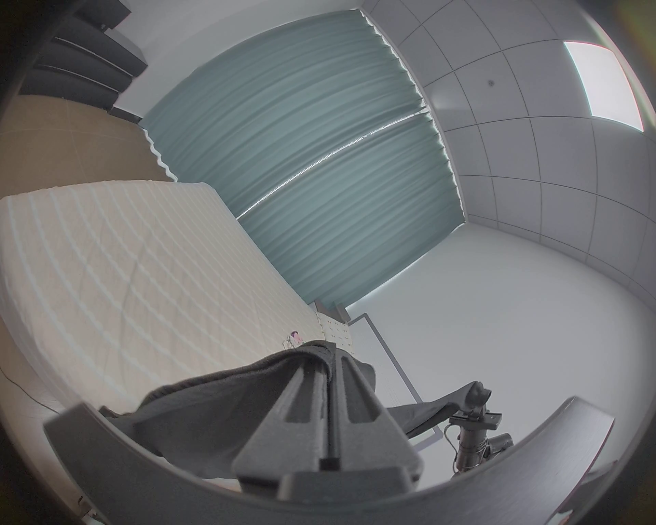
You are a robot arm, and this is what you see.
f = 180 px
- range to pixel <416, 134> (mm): 1673
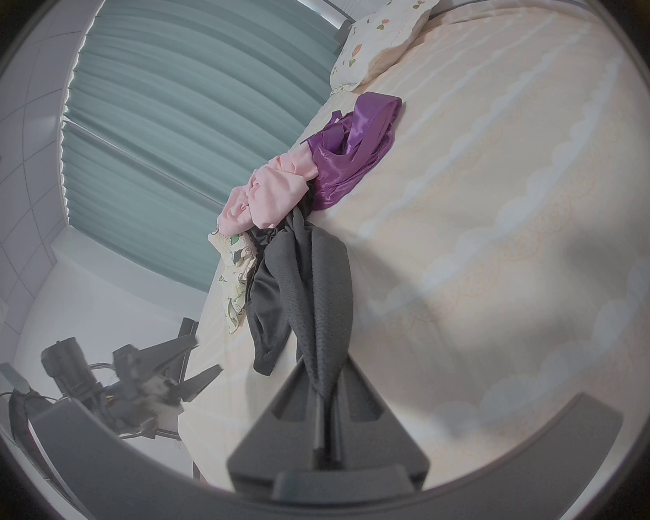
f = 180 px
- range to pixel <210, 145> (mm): 1167
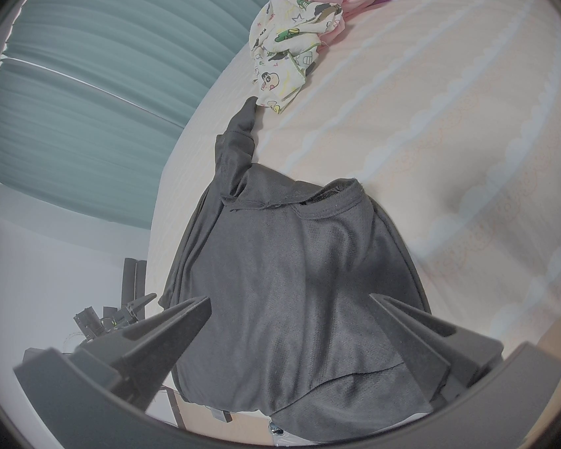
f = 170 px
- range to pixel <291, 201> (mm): 158
